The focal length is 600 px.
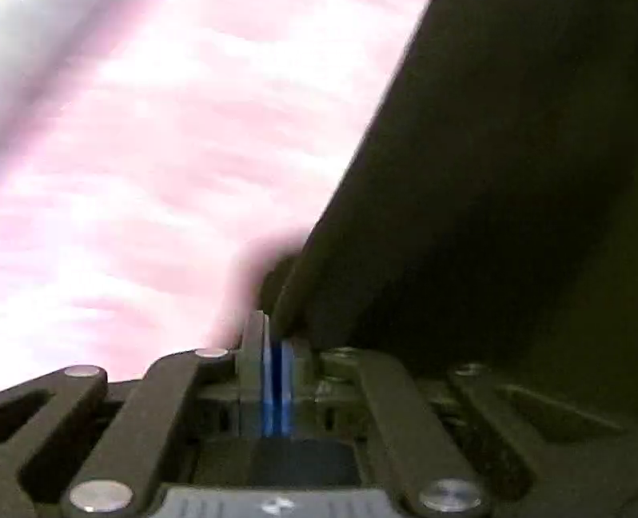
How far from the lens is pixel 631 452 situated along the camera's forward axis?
0.228ft

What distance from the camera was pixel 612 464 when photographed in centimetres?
6.8

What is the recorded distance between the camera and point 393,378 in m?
0.10

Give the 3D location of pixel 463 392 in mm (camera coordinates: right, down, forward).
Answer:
(24, 22, 96)

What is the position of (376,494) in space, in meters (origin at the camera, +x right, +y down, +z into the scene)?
(0.007, 0.028, 0.067)

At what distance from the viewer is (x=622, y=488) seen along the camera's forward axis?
0.207 feet

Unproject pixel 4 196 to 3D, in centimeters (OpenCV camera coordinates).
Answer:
(-25.8, -4.7, 44.3)

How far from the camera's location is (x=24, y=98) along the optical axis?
0.45m

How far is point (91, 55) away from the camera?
1.506 ft

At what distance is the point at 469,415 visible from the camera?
3.60 inches

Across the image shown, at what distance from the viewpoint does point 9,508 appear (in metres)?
0.06

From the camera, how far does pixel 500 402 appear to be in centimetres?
9.1
